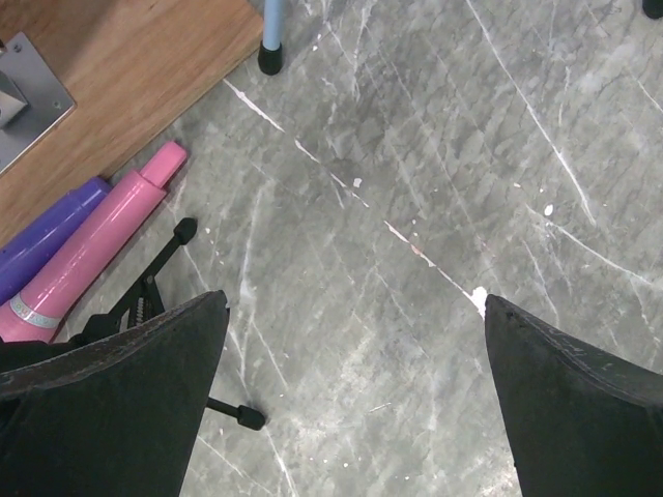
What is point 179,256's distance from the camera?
1.236 feet

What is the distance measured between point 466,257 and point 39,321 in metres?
0.331

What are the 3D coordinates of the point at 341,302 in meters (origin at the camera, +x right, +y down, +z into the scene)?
(0.008, 0.041, 0.338)

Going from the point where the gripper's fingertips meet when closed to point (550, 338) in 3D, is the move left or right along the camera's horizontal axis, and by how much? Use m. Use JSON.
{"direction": "right", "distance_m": 0.043}

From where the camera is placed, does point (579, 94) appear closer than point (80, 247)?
Yes

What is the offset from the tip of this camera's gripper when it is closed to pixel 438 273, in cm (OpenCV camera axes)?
(7.1, 0.0, 17.3)

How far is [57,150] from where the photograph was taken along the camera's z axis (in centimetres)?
40.6

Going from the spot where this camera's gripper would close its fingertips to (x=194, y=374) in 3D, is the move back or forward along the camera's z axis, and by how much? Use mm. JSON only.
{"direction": "back", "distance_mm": 23}

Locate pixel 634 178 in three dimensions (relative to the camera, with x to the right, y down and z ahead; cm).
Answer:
(21.4, -4.9, 29.5)

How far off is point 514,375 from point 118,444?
94 mm

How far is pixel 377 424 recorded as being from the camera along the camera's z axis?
319 millimetres

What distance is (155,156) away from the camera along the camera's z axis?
1.206 feet

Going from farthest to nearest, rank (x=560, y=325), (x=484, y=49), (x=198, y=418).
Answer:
(x=484, y=49) > (x=560, y=325) > (x=198, y=418)

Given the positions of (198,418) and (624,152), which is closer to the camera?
(198,418)

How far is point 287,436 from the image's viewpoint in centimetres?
33.5

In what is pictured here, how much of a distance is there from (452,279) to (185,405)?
23.5 cm

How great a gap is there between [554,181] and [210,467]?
33.4 cm

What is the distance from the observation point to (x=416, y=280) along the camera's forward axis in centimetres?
32.5

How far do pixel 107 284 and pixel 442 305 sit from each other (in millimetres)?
277

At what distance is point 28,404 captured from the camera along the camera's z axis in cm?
6.8

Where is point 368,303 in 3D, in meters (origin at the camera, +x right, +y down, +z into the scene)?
(0.028, 0.041, 0.332)

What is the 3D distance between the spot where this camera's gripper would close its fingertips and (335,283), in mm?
192

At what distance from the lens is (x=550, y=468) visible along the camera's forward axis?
9.0cm

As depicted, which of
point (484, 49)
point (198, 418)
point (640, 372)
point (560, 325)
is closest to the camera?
point (640, 372)

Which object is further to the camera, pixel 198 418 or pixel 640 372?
pixel 198 418

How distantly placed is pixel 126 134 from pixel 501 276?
326mm

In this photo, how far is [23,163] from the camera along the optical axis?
0.413 meters
